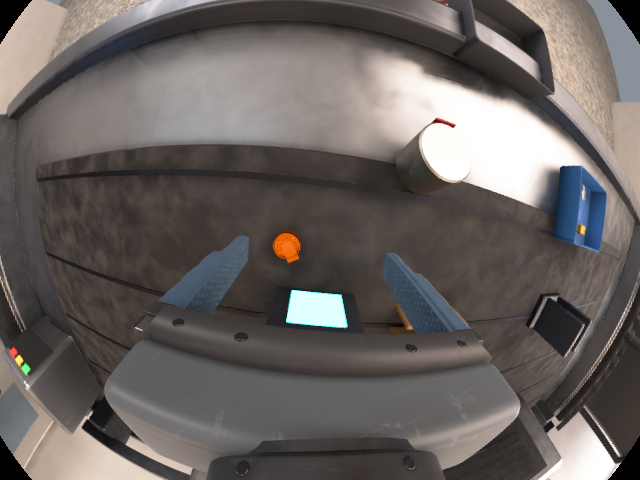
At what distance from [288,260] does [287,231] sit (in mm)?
32

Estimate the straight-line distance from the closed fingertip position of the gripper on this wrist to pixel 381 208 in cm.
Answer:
9.8

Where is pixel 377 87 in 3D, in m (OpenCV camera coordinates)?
(0.067, -0.177, 0.215)

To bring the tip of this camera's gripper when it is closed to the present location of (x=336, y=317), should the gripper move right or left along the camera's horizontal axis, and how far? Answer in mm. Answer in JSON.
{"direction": "right", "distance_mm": 20}

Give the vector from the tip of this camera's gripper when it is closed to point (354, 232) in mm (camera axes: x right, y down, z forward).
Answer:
(42, -24, 49)

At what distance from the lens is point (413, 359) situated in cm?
6.4

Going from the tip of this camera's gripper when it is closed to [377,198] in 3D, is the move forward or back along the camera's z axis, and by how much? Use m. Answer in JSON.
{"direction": "forward", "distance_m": 0.038}

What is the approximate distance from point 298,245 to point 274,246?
2.6 centimetres

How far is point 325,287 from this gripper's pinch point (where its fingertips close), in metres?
0.08

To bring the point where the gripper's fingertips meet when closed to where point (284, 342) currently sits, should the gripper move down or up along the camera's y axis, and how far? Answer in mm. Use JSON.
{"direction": "down", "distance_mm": 18}

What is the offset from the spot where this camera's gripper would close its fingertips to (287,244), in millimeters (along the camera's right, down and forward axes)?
(-33, -11, 37)

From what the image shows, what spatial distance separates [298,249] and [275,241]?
0.03m

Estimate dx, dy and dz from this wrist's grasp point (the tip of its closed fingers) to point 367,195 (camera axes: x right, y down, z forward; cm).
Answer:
(5.5, -6.5, 3.6)

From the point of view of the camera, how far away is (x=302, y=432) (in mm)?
37

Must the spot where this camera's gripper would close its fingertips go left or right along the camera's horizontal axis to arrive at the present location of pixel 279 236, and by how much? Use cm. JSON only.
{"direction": "left", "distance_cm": 4.2}

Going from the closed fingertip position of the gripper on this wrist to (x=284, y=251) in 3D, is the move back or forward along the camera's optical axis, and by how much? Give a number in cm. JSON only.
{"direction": "forward", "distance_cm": 4.0}

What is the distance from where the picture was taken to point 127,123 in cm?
21.1

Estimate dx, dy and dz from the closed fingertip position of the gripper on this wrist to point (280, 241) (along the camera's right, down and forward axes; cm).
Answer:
(-4.1, -1.4, 3.8)

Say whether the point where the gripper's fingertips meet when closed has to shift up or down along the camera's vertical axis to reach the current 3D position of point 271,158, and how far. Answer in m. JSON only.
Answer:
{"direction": "up", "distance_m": 0.104}

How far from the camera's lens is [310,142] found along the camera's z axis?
235mm
